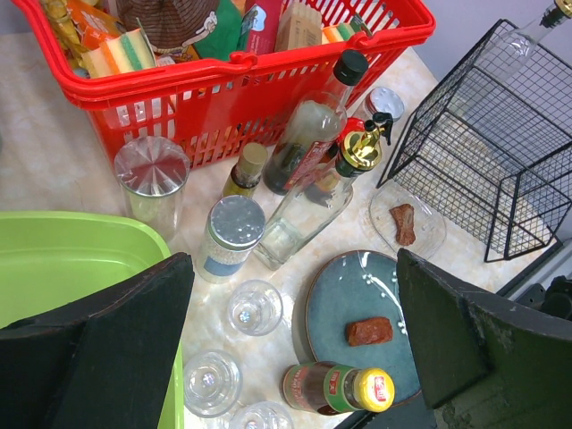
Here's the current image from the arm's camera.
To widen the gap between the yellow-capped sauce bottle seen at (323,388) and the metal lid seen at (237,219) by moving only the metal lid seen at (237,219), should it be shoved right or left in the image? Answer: Left.
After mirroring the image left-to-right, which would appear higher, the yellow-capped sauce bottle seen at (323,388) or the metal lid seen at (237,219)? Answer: The metal lid.
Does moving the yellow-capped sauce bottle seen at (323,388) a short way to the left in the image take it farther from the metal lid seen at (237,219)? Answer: No.
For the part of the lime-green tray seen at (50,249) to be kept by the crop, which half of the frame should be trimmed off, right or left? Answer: Right.
